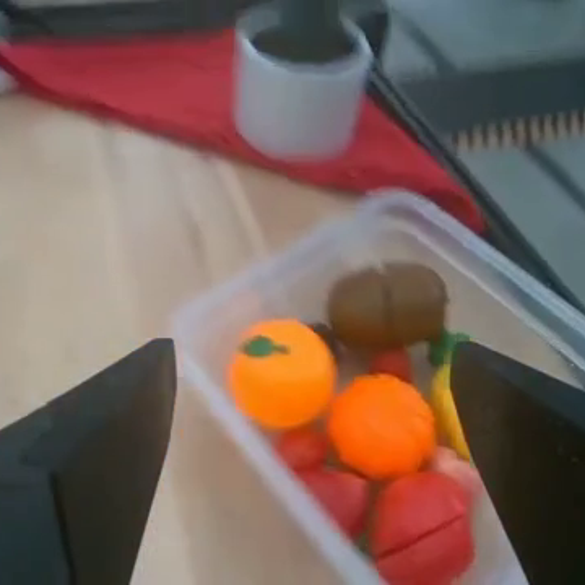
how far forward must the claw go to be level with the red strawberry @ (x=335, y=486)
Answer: ~92 millimeters.
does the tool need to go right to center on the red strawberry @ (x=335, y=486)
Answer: Yes.
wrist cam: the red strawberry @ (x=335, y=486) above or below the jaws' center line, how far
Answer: 109 millimeters down.
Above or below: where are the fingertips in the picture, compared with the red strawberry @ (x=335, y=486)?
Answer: Above.
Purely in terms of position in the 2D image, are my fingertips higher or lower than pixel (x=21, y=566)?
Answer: Higher.
